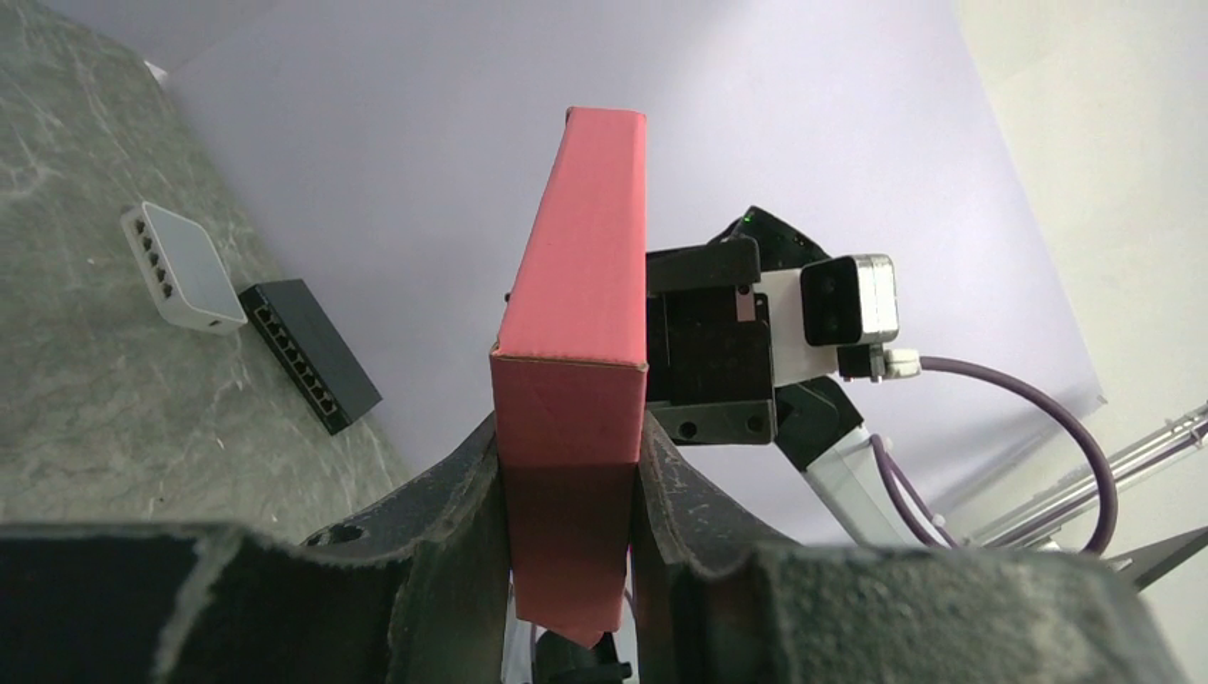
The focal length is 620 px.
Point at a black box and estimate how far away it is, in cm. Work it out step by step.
Pixel: (291, 321)
Endpoints: (263, 282), (358, 416)
Apparent size = sqrt((358 - 263)^2 + (416 - 282)^2) = 164 px
Physical size ≈ 15.7 cm
Distance = focal length * physical size / apparent size = 620 * 15.7 / 164 = 59.4 cm
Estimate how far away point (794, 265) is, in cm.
36.7
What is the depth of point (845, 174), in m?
0.785
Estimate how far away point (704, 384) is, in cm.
29.7
